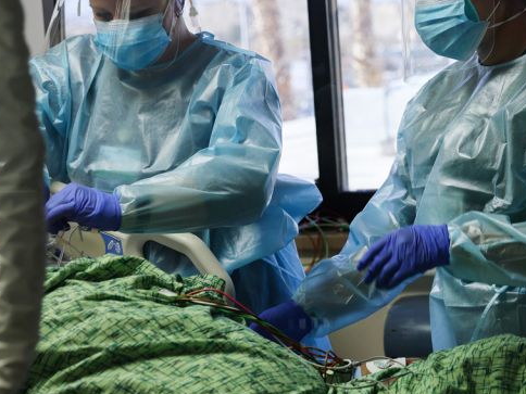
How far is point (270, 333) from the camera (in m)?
2.389
